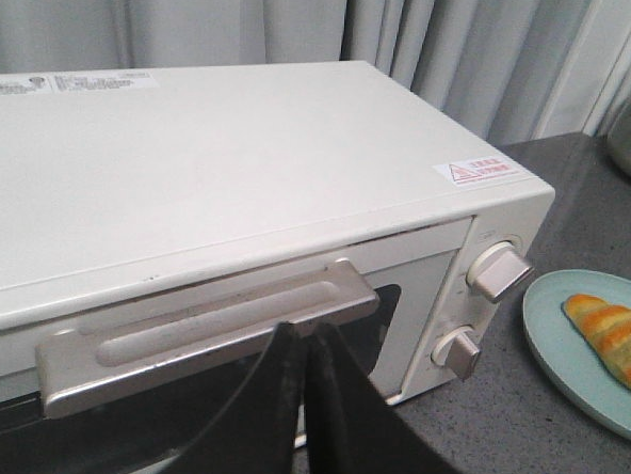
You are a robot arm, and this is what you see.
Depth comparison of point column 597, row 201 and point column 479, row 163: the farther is point column 597, row 201.
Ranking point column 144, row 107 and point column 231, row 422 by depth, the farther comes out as point column 144, row 107.
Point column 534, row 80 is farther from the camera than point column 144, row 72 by 0.438 metres.
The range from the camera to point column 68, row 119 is 0.283 metres.
